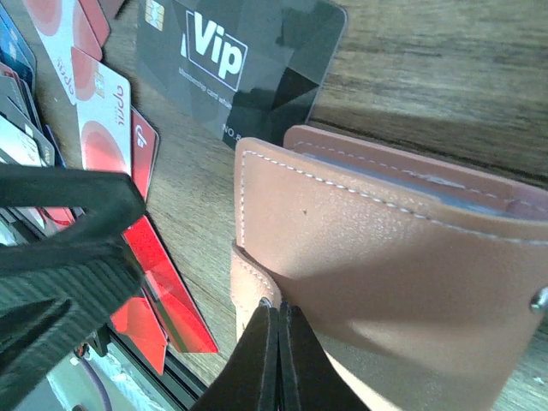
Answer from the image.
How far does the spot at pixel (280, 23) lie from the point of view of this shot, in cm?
9cm.
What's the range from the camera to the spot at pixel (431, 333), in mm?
72mm.
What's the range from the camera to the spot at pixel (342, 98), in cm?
9cm.
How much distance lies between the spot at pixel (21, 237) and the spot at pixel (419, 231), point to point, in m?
0.43m.
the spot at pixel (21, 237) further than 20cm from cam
Yes.
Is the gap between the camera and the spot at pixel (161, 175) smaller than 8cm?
No.
